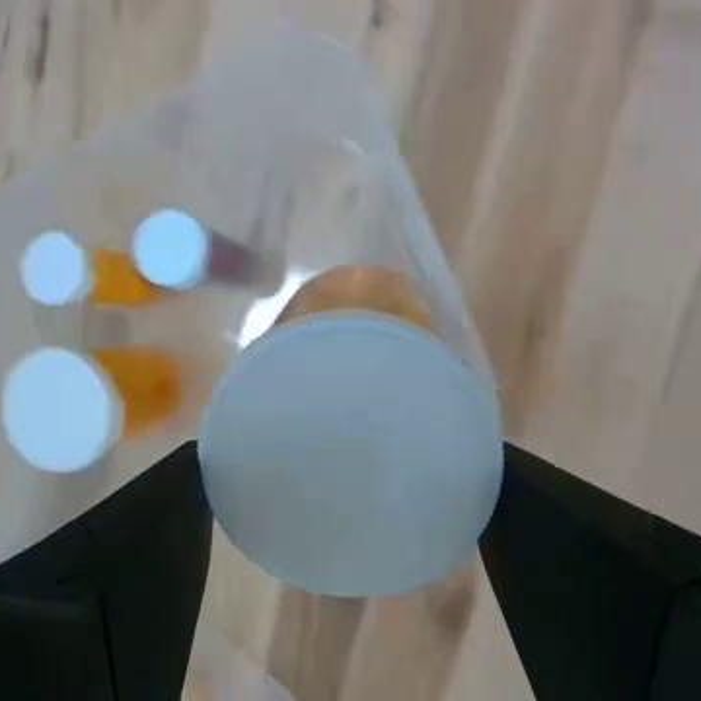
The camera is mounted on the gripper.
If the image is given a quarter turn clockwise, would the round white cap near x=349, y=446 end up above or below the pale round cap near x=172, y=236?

Below.

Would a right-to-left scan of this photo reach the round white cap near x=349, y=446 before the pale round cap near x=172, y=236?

Yes.

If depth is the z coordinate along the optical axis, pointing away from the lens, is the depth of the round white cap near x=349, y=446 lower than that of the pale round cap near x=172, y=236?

Yes.

